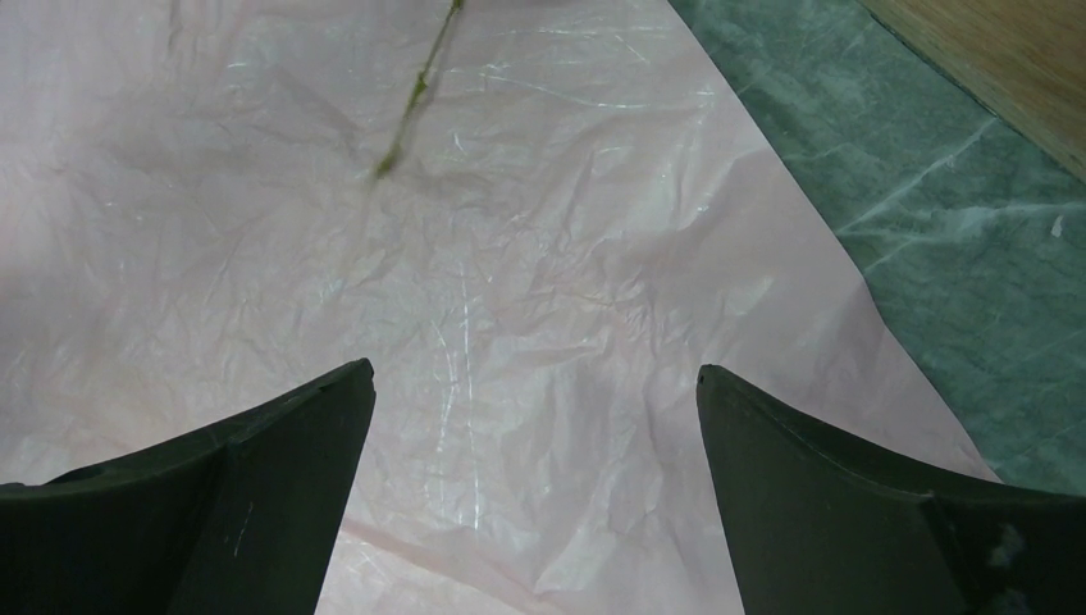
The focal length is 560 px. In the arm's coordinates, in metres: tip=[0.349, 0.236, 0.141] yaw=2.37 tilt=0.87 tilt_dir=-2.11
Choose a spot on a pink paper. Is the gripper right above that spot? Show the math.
Pink paper: at (589, 249)
Going straight down, the gripper lands at: (611, 336)
Offset right in the picture ~ -0.011 m
Offset up in the picture ~ 0.043 m
Picture right, in the arm's axes = (cos(yaw), sin(yaw)) = (cos(2.37), sin(2.37)) = (-0.717, 0.697)
Picture up, in the arm's axes = (-sin(yaw), cos(yaw)) = (-0.697, -0.717)
Move = offset right * picture right + offset up * picture up = -0.011 * (-0.717, 0.697) + 0.043 * (-0.697, -0.717) = (-0.022, -0.038) m
Target = tip + move = (0.349, 0.236) + (-0.022, -0.038) = (0.327, 0.198) m
Distance to move = sqrt((-0.022)**2 + (-0.038)**2) = 0.044 m
Lined up (within 0.02 m)? 0.044 >= 0.02, so no
